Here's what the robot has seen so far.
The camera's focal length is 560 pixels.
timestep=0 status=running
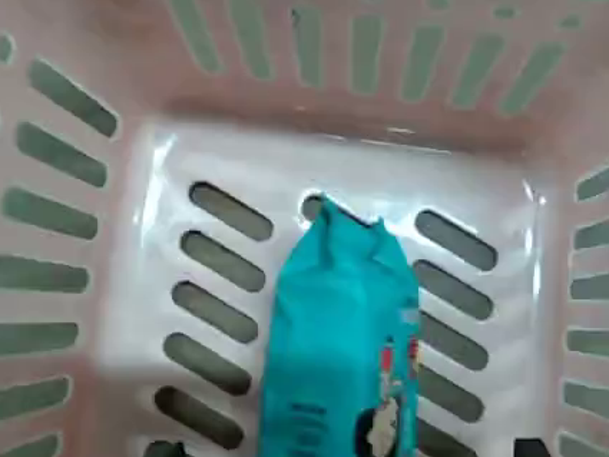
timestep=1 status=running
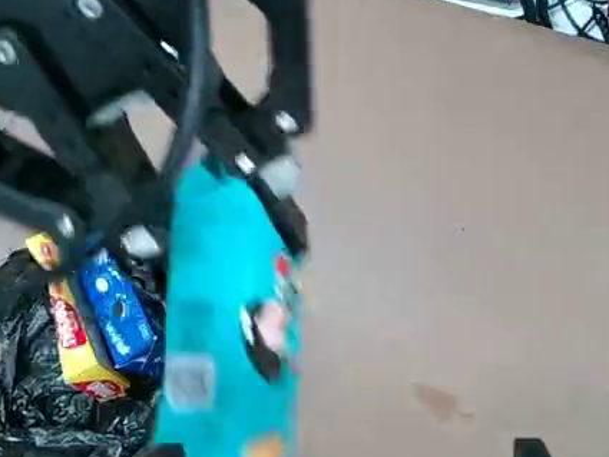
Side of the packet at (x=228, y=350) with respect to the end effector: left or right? Left
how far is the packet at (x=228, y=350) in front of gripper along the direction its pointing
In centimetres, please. About 1.8 cm
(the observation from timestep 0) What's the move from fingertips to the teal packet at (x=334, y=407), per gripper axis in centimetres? Left: 0.5 cm, then up: 1.5 cm, then back: 1.0 cm
